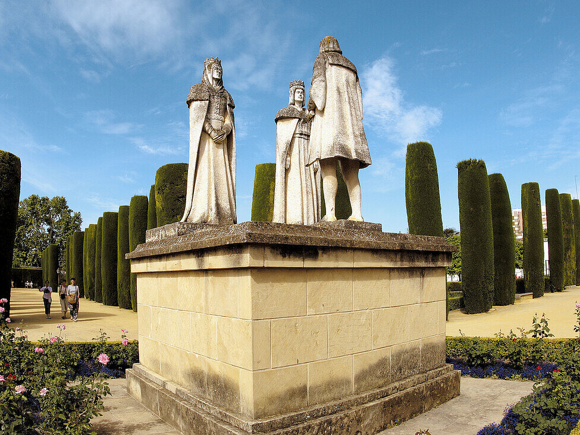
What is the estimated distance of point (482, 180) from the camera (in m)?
18.4

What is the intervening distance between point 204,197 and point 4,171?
11621mm

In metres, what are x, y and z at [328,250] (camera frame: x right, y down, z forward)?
(0.37, 0.32, 4.14)

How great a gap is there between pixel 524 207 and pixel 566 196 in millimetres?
5711

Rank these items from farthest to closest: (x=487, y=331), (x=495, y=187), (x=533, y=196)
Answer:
(x=533, y=196), (x=495, y=187), (x=487, y=331)

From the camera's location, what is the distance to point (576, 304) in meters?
6.60

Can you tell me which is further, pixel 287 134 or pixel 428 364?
pixel 287 134

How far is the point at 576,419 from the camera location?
409 centimetres

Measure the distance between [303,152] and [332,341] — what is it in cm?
517

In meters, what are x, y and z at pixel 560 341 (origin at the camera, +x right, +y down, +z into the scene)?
(5.00, 2.30, 7.94)

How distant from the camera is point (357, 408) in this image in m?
4.14

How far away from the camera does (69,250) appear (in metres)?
35.1

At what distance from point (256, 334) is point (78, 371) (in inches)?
206

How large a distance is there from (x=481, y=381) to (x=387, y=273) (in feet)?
9.94

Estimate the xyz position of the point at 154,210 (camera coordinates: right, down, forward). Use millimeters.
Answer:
(-5838, -311, 18008)

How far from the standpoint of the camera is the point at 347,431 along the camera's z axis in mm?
4012

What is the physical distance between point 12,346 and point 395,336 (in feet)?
16.6

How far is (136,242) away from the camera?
778 inches

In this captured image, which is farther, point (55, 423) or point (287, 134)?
point (287, 134)

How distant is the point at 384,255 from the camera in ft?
15.7

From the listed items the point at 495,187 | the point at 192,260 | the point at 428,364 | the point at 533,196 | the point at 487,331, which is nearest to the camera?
the point at 192,260

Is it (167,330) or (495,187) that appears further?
(495,187)

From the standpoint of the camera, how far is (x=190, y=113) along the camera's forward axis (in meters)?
6.05
